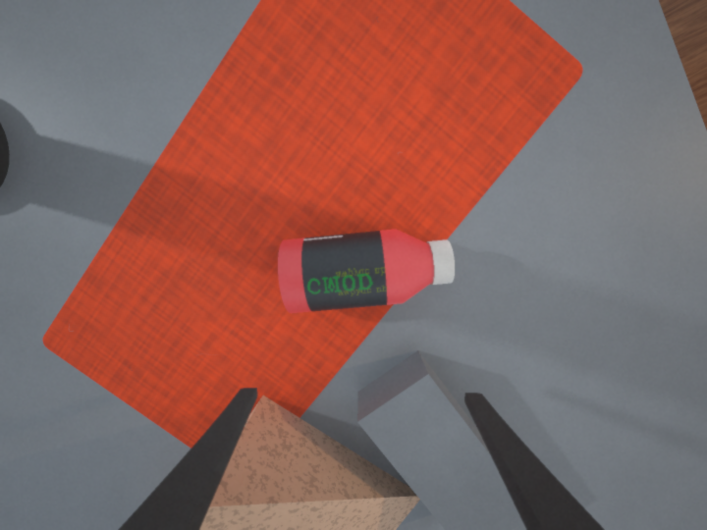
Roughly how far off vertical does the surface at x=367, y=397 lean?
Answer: approximately 0 deg
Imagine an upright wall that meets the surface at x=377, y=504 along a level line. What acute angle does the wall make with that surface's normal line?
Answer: approximately 32 deg
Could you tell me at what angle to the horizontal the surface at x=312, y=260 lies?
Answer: approximately 28 deg
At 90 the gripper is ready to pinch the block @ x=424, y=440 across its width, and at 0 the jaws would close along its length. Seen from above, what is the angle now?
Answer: approximately 52 deg
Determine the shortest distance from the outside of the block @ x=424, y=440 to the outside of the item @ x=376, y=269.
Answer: approximately 5.0 cm
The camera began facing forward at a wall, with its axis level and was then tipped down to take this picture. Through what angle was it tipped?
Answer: approximately 82 deg
